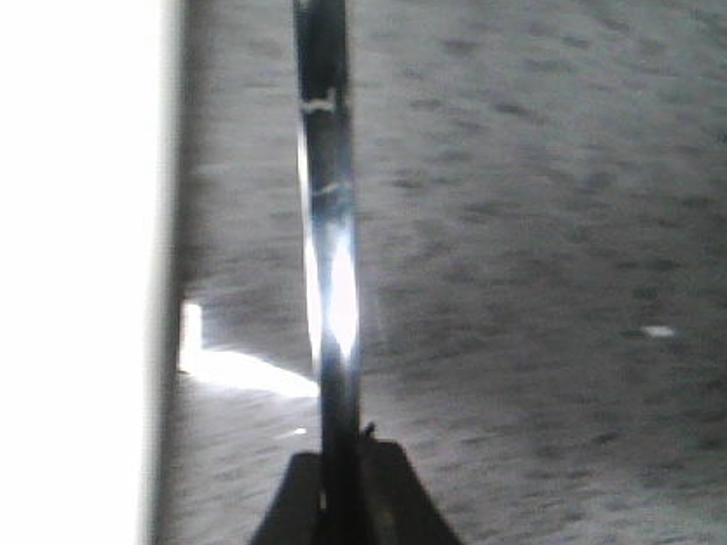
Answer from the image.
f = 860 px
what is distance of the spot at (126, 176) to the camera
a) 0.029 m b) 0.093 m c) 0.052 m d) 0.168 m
d
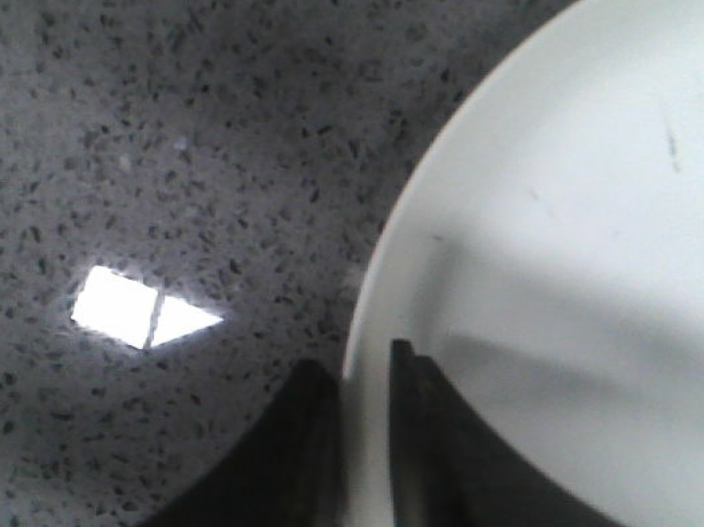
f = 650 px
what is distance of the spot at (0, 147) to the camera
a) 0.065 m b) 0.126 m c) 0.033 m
b
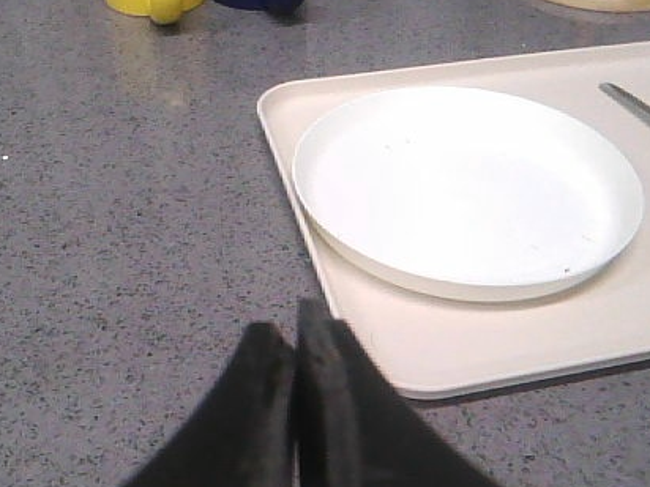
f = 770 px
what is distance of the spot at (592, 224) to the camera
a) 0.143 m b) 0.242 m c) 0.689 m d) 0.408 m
d
